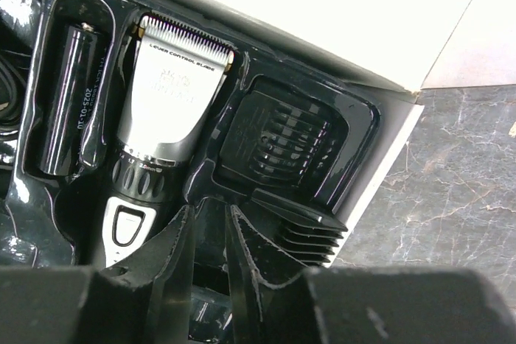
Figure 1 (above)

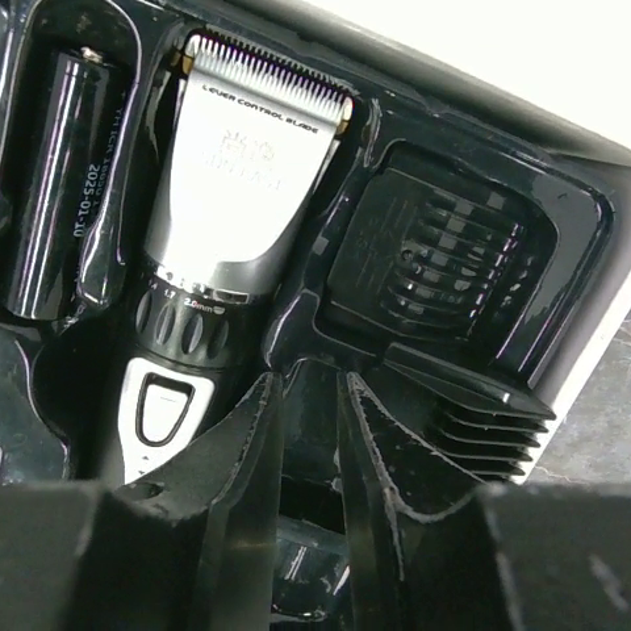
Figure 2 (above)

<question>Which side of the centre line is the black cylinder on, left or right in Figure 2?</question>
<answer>Left</answer>
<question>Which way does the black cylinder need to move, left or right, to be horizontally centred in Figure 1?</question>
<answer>Right</answer>
